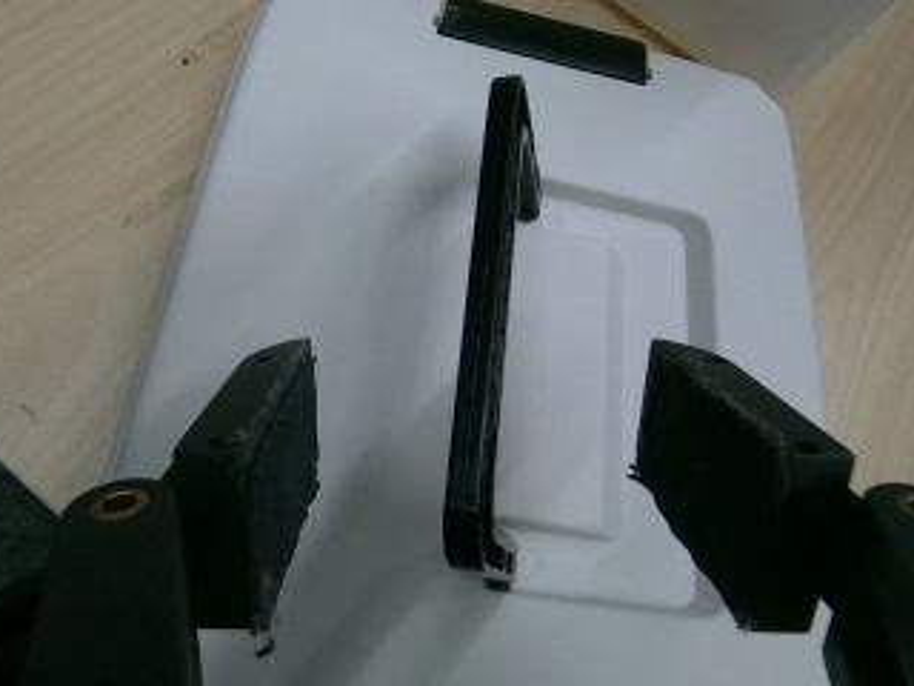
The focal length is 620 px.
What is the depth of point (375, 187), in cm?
17.1
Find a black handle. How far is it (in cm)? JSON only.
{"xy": [486, 312], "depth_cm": 11.4}
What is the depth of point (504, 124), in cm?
13.1
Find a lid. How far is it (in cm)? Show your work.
Pixel: (378, 215)
Edge pixels: (155, 343), (812, 343)
Apparent size = 812 - 155 = 657 px
Actual size: about 17.8 cm
Depth = focal length * actual size / apparent size = 620 * 17.8 / 657 = 16.8 cm
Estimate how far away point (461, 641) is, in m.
0.134
